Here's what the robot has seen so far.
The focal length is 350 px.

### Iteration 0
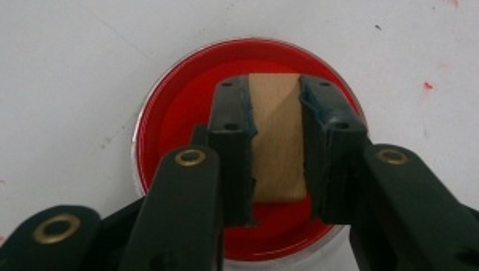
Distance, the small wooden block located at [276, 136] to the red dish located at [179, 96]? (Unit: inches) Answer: Roughly 1.6 inches.
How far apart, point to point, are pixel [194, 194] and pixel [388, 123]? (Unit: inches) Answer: Roughly 3.7 inches.
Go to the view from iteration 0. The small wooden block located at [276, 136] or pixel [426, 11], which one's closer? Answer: The small wooden block located at [276, 136].

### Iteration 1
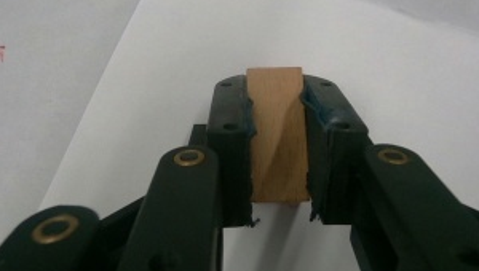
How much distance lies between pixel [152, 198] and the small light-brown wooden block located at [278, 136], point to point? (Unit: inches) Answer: Roughly 1.6 inches.
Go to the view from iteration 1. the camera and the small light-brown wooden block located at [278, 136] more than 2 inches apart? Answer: Yep.

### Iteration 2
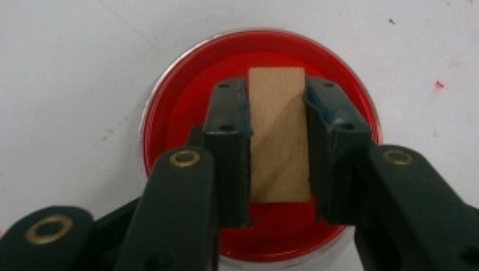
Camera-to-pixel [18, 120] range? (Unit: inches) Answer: Roughly 5.0 inches.
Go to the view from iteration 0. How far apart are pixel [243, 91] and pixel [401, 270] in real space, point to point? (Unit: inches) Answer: Roughly 2.3 inches.

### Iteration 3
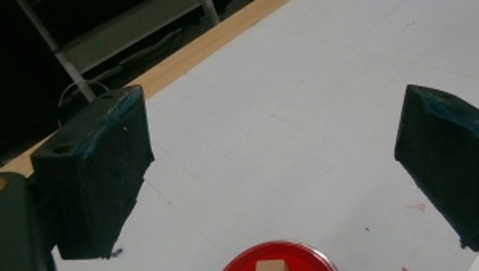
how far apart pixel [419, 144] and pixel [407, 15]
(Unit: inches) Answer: Roughly 13.2 inches.
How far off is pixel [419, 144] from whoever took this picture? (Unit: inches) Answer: Roughly 3.8 inches.
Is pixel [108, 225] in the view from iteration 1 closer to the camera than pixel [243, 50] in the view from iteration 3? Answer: Yep.
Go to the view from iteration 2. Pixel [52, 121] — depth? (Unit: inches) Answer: Roughly 5.0 inches.
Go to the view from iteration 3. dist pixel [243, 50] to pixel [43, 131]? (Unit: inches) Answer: Roughly 60.5 inches.
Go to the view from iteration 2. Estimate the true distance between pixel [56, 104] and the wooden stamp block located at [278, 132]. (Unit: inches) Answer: Roughly 3.5 inches.
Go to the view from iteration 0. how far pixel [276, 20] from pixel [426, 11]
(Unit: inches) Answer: Roughly 2.5 inches.
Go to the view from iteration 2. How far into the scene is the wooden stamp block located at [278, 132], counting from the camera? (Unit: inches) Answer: Roughly 3.1 inches.
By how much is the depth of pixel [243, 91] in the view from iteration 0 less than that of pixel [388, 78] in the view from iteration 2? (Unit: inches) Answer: 1.3 inches.
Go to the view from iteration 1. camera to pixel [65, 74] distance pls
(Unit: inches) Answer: Roughly 4.7 inches.
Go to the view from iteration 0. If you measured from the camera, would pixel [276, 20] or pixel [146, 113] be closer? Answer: Pixel [146, 113].
